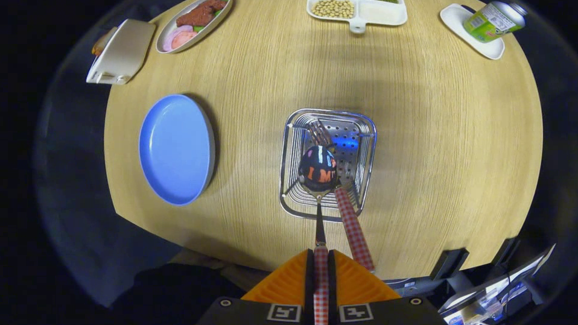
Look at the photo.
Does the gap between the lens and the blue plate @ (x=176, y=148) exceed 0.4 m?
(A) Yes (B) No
B
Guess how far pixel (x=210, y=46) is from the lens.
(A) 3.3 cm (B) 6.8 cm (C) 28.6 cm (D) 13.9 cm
C
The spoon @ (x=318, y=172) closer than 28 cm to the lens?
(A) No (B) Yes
B
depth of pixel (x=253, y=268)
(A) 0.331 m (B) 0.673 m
A
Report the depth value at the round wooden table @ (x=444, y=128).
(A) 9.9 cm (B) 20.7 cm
B
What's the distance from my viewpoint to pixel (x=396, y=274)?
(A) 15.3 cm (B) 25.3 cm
B
